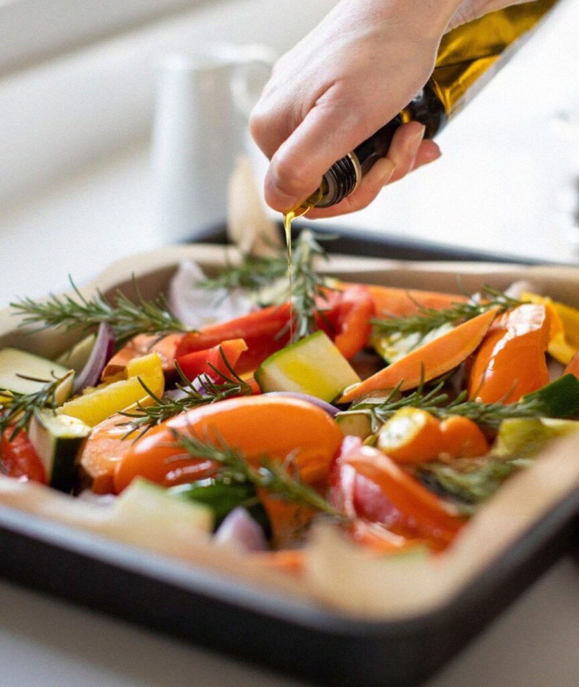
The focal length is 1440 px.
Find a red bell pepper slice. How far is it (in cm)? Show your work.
Location: (277, 328)
Edge pixels: (176, 349), (372, 312)
Size in pixels = √((372 - 176)² + (349 - 312)²) = 199 px
Actual size ≈ 11.0 cm
Distance = focal length · actual size / size in pixels = 1440 · 11.0 / 199 = 79.6 cm
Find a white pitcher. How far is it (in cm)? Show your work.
Location: (202, 133)
Edge pixels: (173, 241), (225, 46)
Size in pixels = √((225 - 173)² + (241 - 46)²) = 202 px
Actual size ≈ 15.2 cm
Distance = focal length · actual size / size in pixels = 1440 · 15.2 / 202 = 108.4 cm
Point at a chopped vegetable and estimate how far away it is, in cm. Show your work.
Location: (236, 433)
Edge pixels: (122, 457), (337, 427)
Size in pixels = √((337 - 122)² + (457 - 427)²) = 217 px
Actual size ≈ 9.6 cm
Distance = focal length · actual size / size in pixels = 1440 · 9.6 / 217 = 63.7 cm
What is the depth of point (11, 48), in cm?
121.4
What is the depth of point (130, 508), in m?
0.571
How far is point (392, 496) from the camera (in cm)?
59.2
